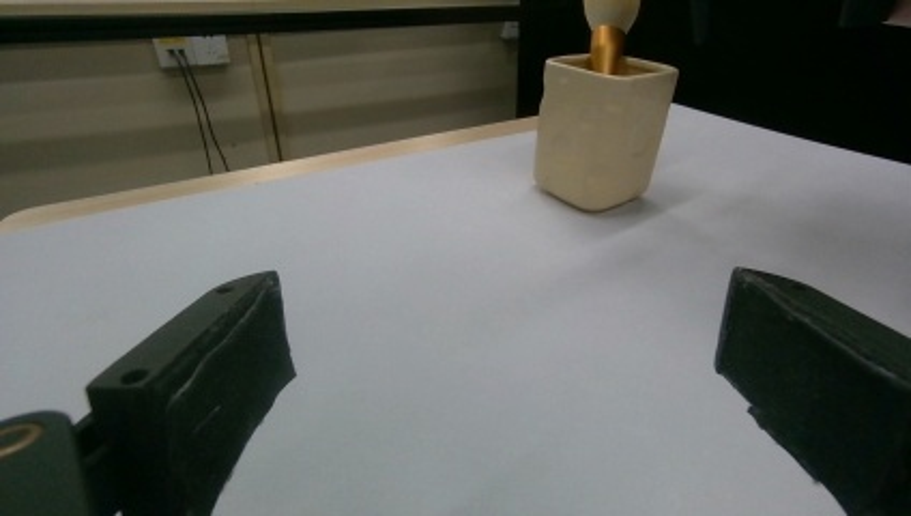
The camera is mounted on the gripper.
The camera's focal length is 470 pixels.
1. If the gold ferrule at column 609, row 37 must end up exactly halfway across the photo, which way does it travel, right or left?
left
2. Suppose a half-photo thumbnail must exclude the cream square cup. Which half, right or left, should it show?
left
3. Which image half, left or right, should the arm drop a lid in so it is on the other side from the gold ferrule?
left
